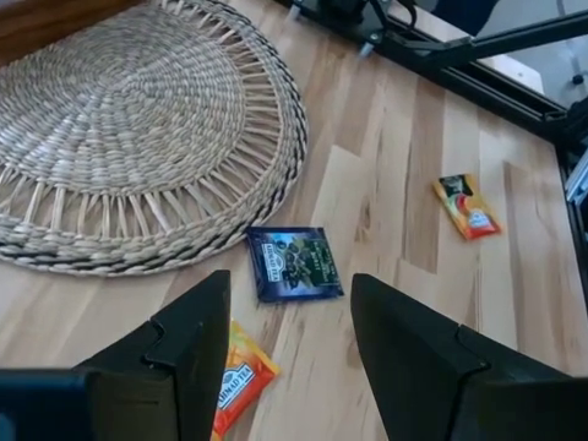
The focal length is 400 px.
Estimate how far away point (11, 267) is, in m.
0.260
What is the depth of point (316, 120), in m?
0.428
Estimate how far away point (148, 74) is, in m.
0.377
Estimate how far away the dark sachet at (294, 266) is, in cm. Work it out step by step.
Actual span ≈ 6.4 cm
Edge pixels: (293, 227), (296, 301)
Span in pixels = √((296 - 293)² + (301 - 227)²) = 74 px
Distance from the camera = focal length × actual span / span in pixels = 400 × 6.4 / 74 = 34.6 cm
